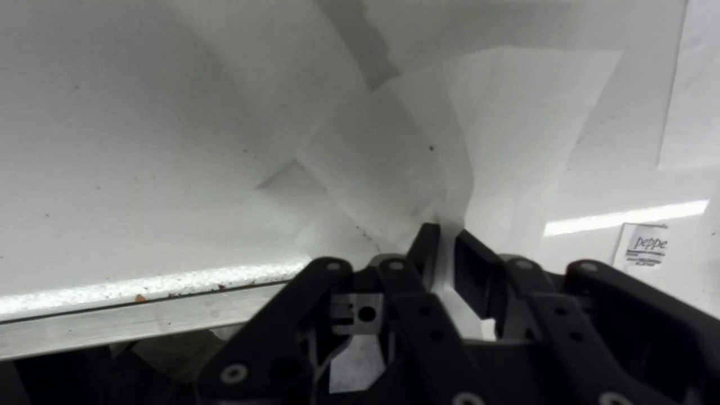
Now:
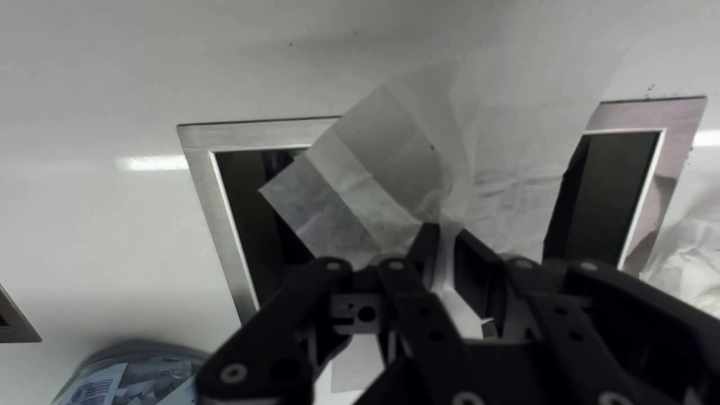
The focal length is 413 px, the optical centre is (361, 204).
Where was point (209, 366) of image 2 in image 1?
on the gripper
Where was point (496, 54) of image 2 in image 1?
[238, 227]
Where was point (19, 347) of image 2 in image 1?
out of view
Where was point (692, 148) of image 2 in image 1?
hidden
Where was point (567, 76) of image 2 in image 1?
[324, 246]
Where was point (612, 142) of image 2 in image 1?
hidden
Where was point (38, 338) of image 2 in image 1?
out of view
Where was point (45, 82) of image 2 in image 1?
out of view
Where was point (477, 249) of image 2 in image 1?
on the gripper
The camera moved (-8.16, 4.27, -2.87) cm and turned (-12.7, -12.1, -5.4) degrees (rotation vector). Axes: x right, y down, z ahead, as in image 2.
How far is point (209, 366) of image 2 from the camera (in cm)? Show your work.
Same point in image 1: it moves with the camera, so can't triangulate
Depth ~ 8.4 cm
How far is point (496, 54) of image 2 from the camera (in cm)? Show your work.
Same point in image 1: (238, 227)
Lens distortion: small
Without the rotation = (238, 227) rotated by (12.7, 12.1, 5.4) degrees = (330, 128)
Parallax in x = 330 - 496 = -166 px
Pixels from centre = 330 - 361 = -31 px
Depth = (focal length * move right - pixels from centre * move ahead) / parallax = (413 * (-8.16) - (-31) * (-2.87)) / (-166) = (-3370.08 - 88.97) / (-166) = -3459.05 / (-166) = 20.8 cm
